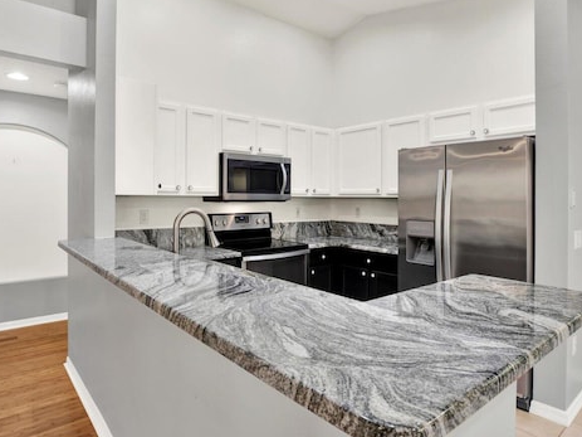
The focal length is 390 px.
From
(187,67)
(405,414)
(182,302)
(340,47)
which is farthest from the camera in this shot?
(340,47)

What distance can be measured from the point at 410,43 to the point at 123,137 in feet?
10.0

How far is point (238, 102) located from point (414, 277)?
2.39 meters

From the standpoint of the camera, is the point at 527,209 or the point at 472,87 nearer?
the point at 527,209

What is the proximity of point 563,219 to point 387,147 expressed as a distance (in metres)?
1.90

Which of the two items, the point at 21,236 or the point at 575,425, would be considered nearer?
the point at 575,425

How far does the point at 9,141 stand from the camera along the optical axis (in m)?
3.98

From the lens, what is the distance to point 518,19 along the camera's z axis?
3.46m

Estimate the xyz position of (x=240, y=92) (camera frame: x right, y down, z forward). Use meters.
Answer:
(-0.53, -1.31, 4.02)

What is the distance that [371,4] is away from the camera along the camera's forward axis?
4.00 m

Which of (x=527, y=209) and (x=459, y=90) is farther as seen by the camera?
(x=459, y=90)

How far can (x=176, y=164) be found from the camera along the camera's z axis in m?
3.29

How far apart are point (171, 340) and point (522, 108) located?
3.26 m

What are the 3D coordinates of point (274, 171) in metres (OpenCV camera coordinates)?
(-0.17, -0.47, 3.90)

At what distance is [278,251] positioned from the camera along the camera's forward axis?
355 centimetres

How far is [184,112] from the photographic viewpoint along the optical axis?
10.9 feet

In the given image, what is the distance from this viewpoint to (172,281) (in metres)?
1.32

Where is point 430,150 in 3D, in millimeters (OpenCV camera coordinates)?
(1053, -520, 3049)

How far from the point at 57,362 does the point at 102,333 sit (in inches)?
59.7

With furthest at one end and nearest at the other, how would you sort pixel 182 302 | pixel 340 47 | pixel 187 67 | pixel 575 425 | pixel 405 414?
pixel 340 47 → pixel 187 67 → pixel 575 425 → pixel 182 302 → pixel 405 414

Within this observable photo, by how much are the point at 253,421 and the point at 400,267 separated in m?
2.57

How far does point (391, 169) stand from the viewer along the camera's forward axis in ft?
13.2

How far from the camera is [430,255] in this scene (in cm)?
313
